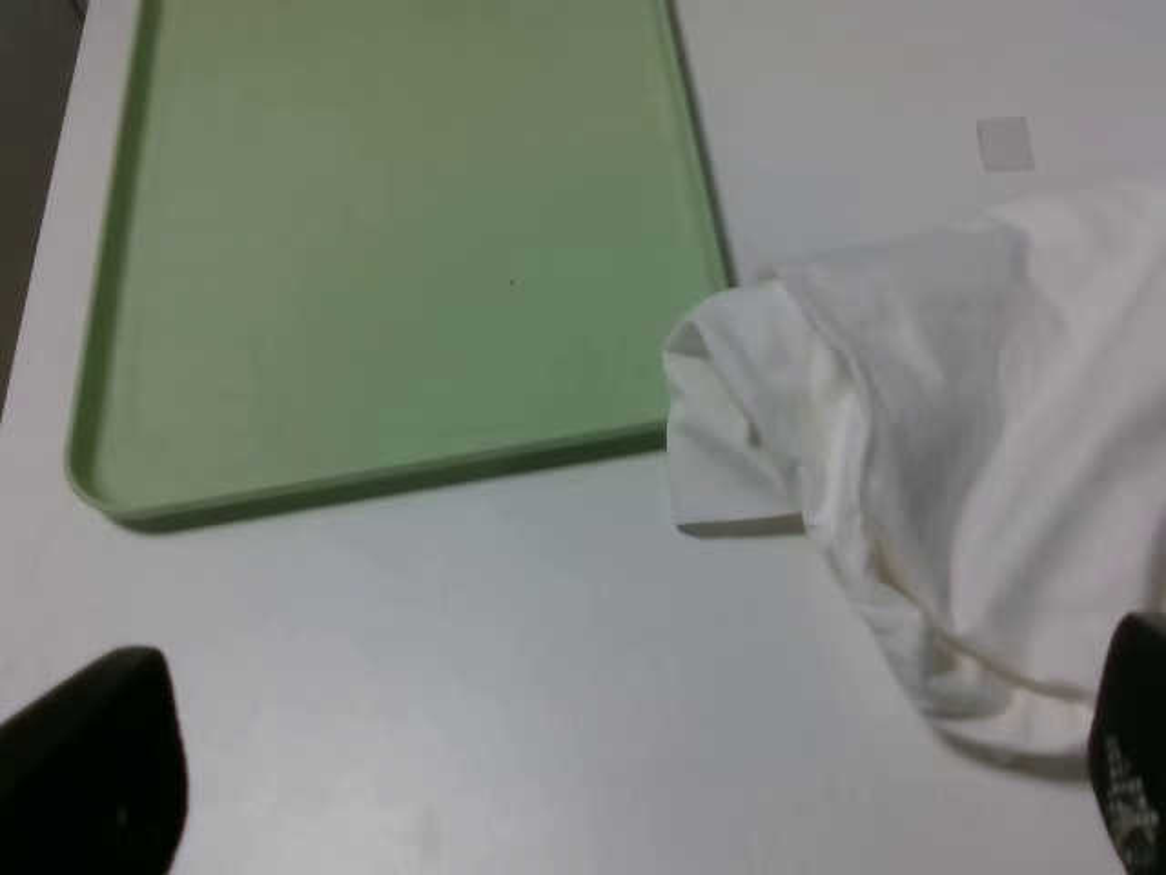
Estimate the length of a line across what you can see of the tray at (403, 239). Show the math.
True size ≈ 22.7 cm
Edge pixels: (99, 265), (729, 265)
Size in pixels = 729 - 99 = 630 px
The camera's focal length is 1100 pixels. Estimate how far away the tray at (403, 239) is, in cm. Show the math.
Distance from the camera = focal length × true size / size in pixels = 1100 × 22.7 / 630 = 39.6 cm
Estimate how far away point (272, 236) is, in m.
0.41
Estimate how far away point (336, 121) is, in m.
0.44
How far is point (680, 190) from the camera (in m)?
0.40
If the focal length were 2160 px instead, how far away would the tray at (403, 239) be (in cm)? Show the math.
Distance from the camera = focal length × true size / size in pixels = 2160 × 22.7 / 630 = 77.8 cm
